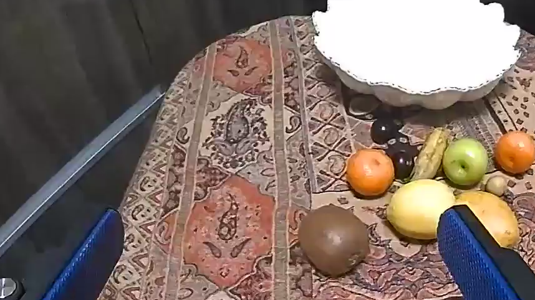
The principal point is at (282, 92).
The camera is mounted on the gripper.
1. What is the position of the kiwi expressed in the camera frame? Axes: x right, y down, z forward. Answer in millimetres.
(43, 114, 294)
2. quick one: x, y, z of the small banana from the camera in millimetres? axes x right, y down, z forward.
(156, 56, 369)
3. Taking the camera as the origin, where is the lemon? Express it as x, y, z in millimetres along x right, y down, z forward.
(119, 95, 304)
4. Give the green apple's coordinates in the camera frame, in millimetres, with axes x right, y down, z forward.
(182, 62, 345)
